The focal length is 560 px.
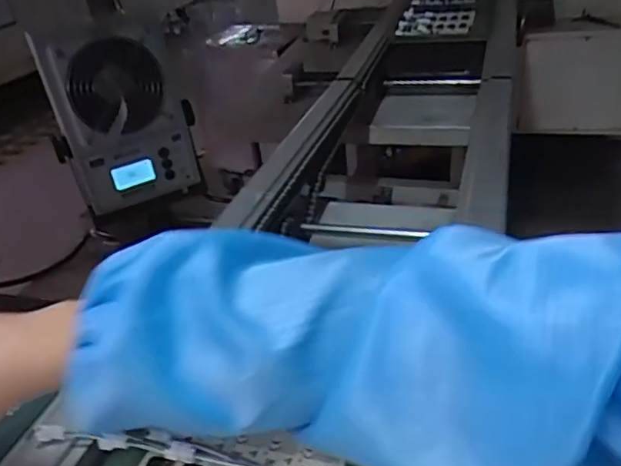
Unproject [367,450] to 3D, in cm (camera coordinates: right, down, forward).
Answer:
(3.1, 11.9, 30.5)

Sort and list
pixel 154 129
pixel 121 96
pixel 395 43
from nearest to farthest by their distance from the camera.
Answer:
1. pixel 121 96
2. pixel 154 129
3. pixel 395 43

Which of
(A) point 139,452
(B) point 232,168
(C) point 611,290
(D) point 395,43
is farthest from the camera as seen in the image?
(B) point 232,168

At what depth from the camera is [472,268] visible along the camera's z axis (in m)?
0.29

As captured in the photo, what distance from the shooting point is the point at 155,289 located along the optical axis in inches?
11.13

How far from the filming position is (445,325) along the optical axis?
0.27m

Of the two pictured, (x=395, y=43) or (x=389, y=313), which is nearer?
(x=389, y=313)

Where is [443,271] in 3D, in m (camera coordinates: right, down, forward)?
(0.068, 0.020, 0.288)

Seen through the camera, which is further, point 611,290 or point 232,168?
point 232,168

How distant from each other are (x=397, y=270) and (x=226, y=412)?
0.383 ft

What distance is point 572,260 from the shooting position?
27.6 centimetres

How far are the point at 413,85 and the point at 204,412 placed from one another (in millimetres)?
903

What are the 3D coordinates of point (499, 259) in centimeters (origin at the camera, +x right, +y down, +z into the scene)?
(9.6, 1.3, 28.8)

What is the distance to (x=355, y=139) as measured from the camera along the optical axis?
1.05m

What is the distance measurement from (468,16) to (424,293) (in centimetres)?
89.1

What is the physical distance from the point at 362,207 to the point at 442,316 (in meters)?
0.55

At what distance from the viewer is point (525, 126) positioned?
1673 millimetres

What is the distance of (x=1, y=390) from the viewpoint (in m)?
0.30

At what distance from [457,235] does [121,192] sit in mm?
528

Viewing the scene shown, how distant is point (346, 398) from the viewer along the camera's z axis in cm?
29.8

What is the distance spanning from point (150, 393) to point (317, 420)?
9.2 centimetres

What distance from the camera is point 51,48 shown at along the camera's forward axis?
0.62 metres

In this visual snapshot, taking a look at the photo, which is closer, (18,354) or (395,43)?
(18,354)
